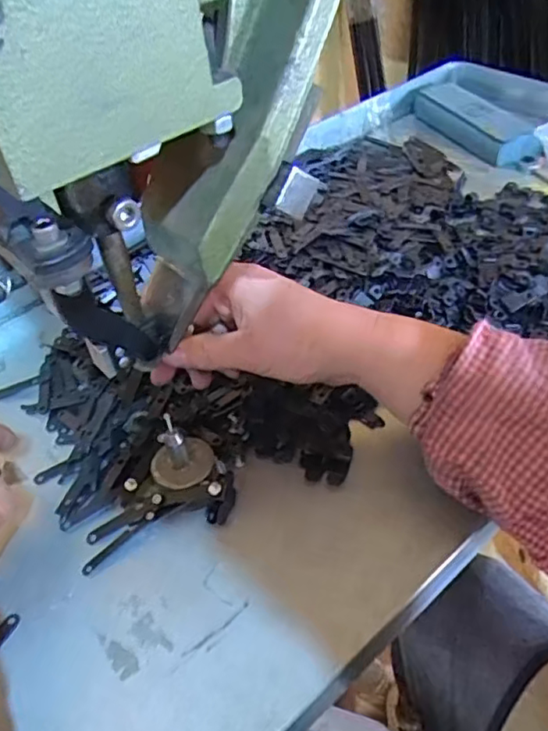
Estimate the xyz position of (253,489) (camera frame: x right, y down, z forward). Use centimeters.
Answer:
(-1.3, 7.9, 38.6)

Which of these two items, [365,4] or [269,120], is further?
[365,4]

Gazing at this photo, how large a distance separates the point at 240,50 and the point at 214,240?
7.8cm

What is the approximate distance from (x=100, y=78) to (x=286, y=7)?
90 mm

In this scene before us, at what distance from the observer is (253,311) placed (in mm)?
346

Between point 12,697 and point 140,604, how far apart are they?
0.247 feet

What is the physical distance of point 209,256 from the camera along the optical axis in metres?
0.273

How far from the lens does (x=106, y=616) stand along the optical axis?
33.5 centimetres

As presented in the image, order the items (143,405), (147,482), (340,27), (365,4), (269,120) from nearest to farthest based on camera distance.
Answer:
(269,120), (147,482), (143,405), (365,4), (340,27)

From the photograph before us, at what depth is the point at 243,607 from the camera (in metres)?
0.333

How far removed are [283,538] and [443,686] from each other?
10.21 inches

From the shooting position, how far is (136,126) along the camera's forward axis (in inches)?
8.18

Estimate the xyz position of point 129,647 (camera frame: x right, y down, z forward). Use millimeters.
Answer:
(-77, 150, 322)

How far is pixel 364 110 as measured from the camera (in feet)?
2.226

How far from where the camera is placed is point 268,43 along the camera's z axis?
243 mm

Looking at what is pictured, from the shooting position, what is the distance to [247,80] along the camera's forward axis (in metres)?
0.250

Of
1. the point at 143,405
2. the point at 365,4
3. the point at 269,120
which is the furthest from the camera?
the point at 365,4

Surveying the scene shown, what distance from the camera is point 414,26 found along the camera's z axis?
5.052ft

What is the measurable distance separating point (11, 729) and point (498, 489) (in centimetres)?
27.6

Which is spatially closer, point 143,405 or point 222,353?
point 222,353

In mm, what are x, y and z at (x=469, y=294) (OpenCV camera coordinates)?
(150, -54, 466)

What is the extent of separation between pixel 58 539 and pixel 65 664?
0.255 ft

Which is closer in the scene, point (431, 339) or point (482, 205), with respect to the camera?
point (431, 339)
